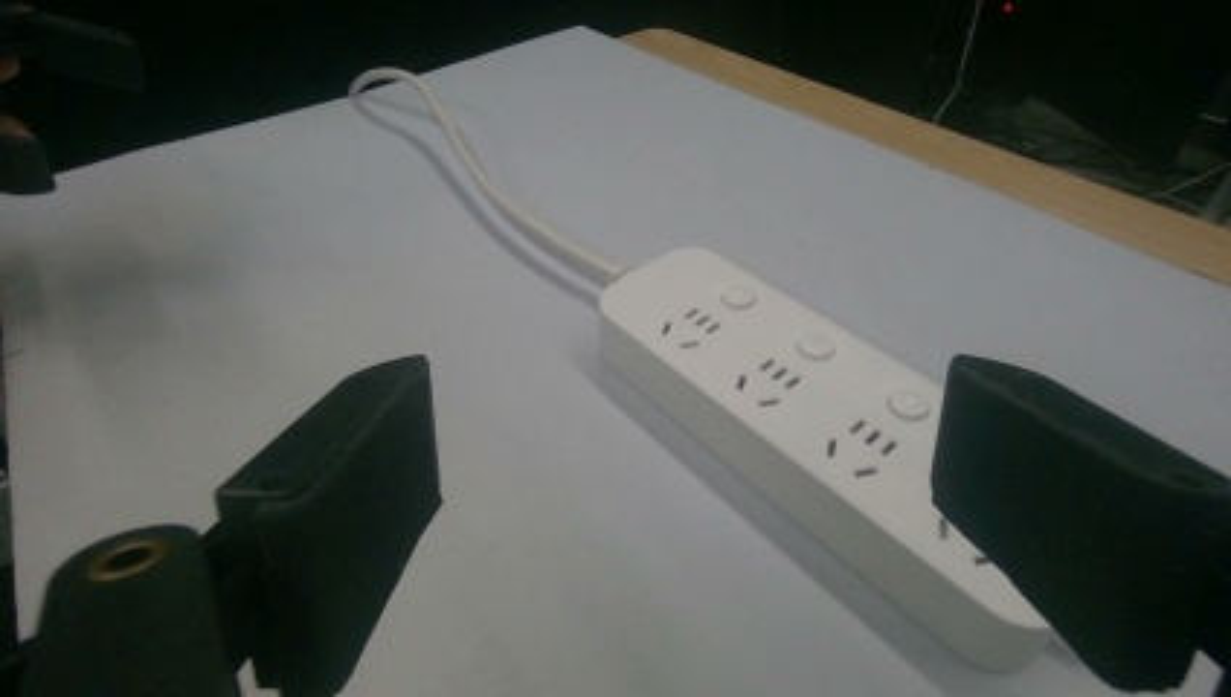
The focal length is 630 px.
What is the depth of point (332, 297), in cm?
33.8
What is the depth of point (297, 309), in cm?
33.3
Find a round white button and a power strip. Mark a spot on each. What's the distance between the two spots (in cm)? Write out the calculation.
Round white button: at (907, 399), depth ≈ 22.9 cm
Power strip: at (805, 408), depth ≈ 23.1 cm
Gap in the image plane ≈ 3.7 cm
Depth gap = 23.1 − 22.9 = 0.2 cm
Distance = √(gap in the image plane² + depth gap²) = √(3.7² + 0.2²) = 3.7 cm
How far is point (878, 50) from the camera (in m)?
1.782
